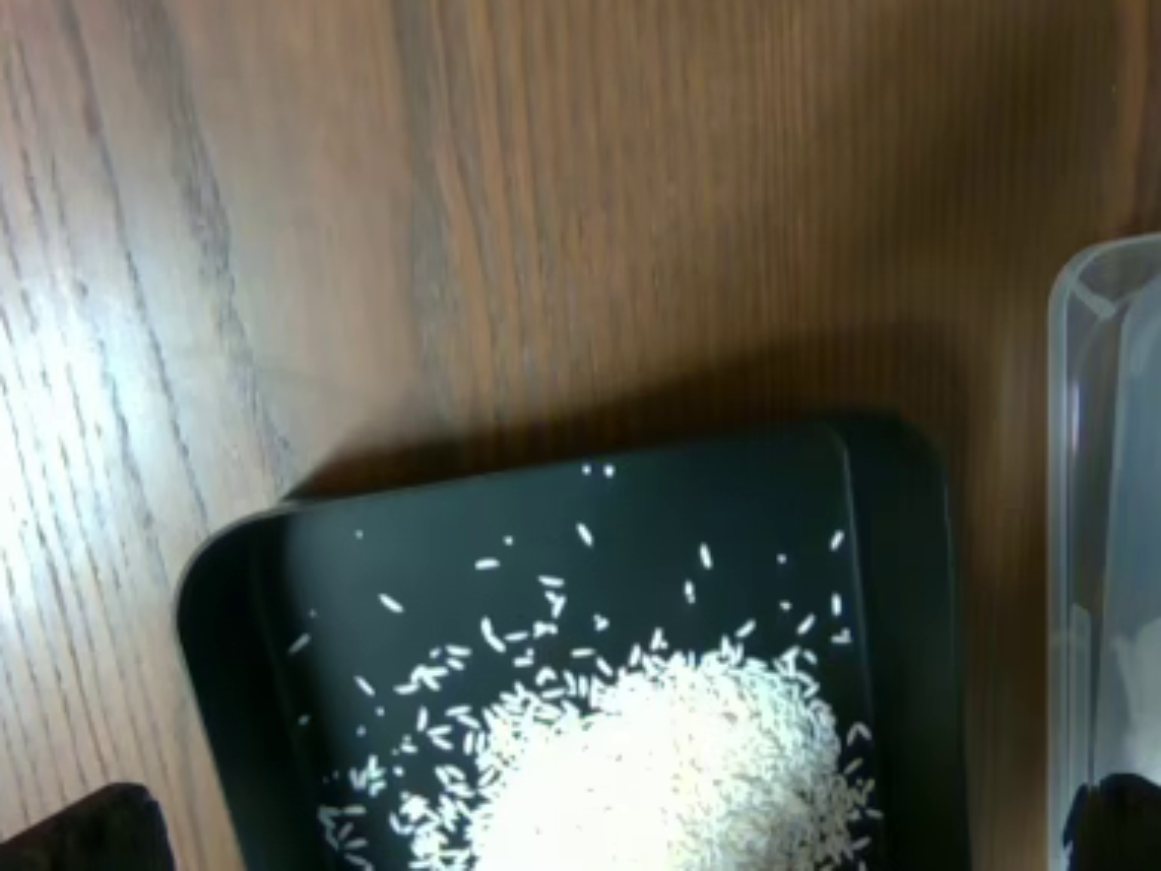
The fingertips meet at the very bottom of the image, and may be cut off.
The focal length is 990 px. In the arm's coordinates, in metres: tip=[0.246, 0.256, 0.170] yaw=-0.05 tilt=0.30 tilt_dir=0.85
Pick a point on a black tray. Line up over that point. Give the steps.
Black tray: at (751, 497)
Spot straight below the gripper: (485, 459)
Error right in the image: about 0.075 m
Error up in the image: about -0.012 m
Image right, in the arm's axes = (cos(yaw), sin(yaw)) = (cos(-0.05), sin(-0.05)) = (0.999, -0.050)
Image up, in the arm's axes = (-sin(yaw), cos(yaw)) = (0.050, 0.999)
Move = error right * image right + error up * image up = 0.075 * (0.999, -0.050) + (-0.012) * (0.050, 0.999) = (0.074, -0.016) m
Target = tip + move = (0.246, 0.256) + (0.074, -0.016) = (0.320, 0.240) m
Distance to move = sqrt(0.074^2 + (-0.016)^2) = 0.076 m
Lined up already (within 0.02 m)? 0.076 >= 0.02, so no
